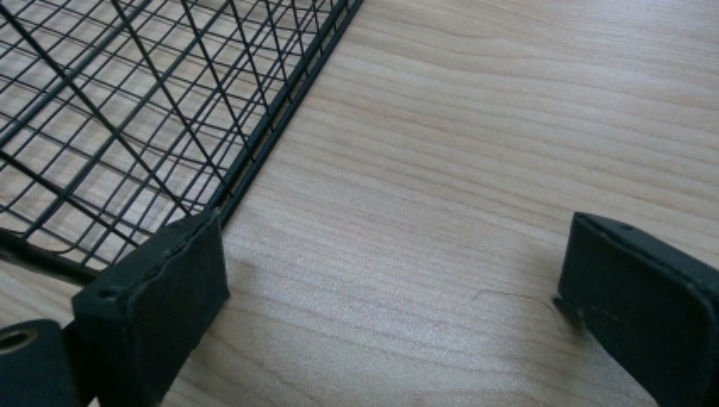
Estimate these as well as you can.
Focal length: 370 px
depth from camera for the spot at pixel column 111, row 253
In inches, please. 6 inches
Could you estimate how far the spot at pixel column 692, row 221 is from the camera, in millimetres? 136 millimetres
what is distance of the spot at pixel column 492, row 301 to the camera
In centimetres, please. 13 centimetres
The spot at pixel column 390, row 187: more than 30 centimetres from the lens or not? nope
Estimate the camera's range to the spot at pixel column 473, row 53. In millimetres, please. 180 millimetres
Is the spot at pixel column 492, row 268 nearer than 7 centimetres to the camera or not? nope
